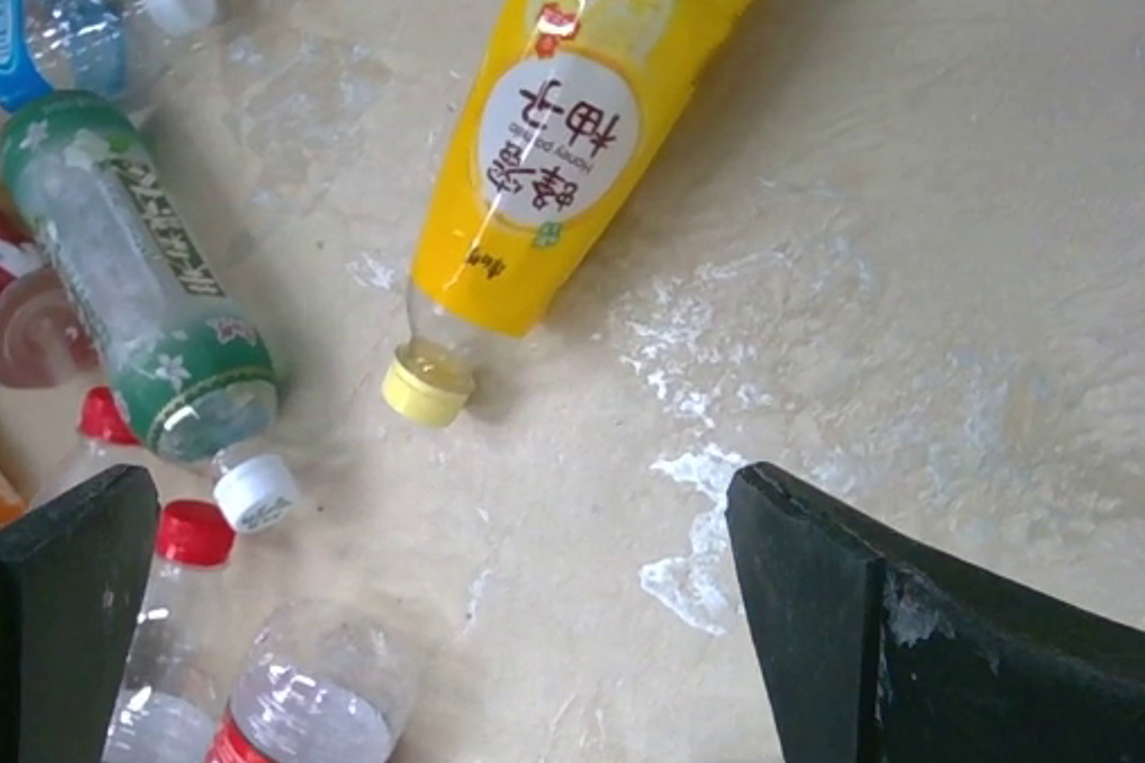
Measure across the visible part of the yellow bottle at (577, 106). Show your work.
Actual span ≈ 5.8 cm
Endpoints: (487, 55), (655, 150)
Span in the image = sqrt((655 - 487)^2 + (150 - 55)^2) = 193 px
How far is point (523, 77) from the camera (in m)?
0.29
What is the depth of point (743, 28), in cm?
31.5
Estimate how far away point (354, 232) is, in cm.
40.3
